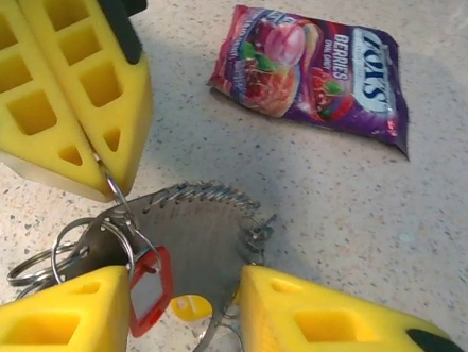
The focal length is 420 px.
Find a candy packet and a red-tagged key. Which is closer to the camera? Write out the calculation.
Candy packet: at (319, 72), depth ≈ 32.8 cm
Red-tagged key: at (152, 282), depth ≈ 12.6 cm
Depths: 12.6 < 32.8
Closer: red-tagged key
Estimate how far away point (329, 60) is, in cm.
33.8
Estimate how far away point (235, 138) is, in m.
0.320
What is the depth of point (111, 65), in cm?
11.5
